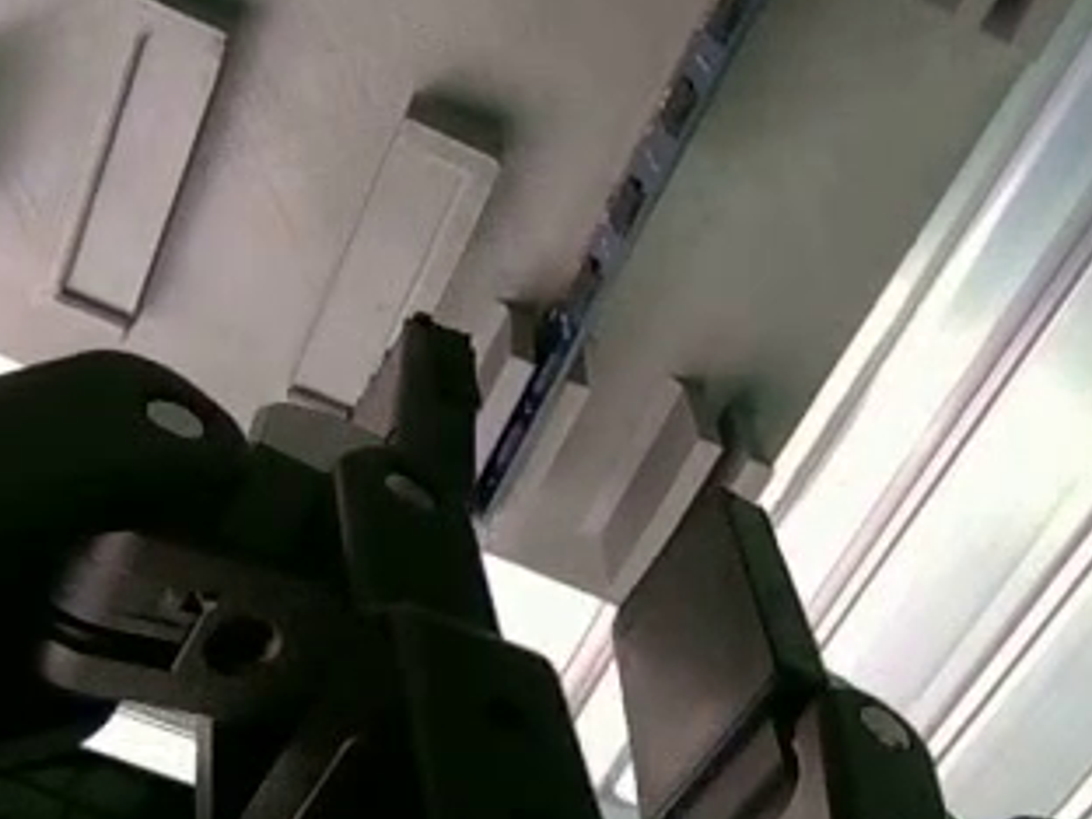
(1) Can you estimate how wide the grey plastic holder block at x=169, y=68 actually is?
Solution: ~1.5cm
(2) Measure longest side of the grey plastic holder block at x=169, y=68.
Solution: ~5.3cm
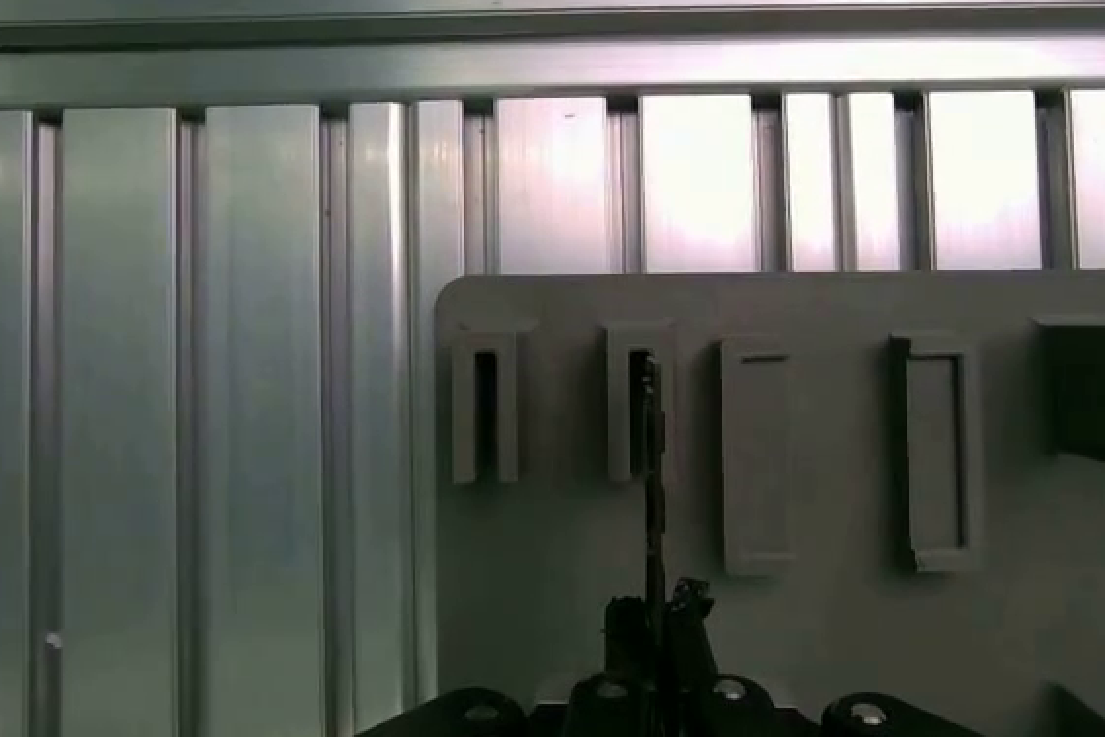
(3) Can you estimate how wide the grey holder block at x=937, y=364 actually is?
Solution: ~2.0cm
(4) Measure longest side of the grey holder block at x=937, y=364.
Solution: ~5.9cm
